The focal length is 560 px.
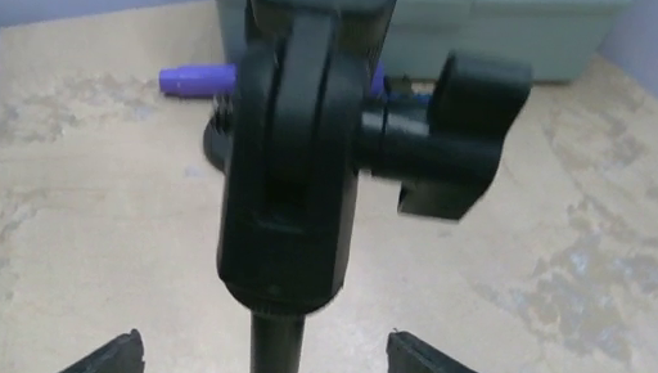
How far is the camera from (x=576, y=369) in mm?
401

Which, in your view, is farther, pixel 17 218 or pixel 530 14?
pixel 530 14

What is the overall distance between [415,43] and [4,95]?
0.44m

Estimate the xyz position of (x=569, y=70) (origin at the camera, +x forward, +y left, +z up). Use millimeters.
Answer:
(647, -263, 127)

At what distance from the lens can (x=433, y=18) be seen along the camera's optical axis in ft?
1.87

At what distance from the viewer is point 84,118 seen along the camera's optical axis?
0.56 metres

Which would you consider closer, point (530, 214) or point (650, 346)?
point (650, 346)

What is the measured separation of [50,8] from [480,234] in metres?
0.61

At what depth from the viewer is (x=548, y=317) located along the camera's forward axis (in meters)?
0.43

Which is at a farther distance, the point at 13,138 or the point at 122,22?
the point at 122,22

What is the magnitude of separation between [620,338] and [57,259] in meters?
0.43

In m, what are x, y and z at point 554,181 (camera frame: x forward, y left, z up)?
(0.543, -0.209, 0.004)

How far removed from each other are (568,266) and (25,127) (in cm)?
52.2

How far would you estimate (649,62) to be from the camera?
0.67 metres

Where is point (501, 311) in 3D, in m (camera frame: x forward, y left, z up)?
(0.431, -0.129, -0.095)

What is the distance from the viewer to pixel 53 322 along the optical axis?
1.271 ft

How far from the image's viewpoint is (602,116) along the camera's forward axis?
0.63m

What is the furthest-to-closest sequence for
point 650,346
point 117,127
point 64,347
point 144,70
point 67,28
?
point 67,28 → point 144,70 → point 117,127 → point 650,346 → point 64,347

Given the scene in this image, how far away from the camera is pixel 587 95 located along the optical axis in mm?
653

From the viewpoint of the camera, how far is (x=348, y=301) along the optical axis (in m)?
0.42

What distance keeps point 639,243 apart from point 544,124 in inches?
6.50

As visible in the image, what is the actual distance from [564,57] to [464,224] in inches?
10.15

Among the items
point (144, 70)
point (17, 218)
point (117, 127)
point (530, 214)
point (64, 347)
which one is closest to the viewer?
point (64, 347)
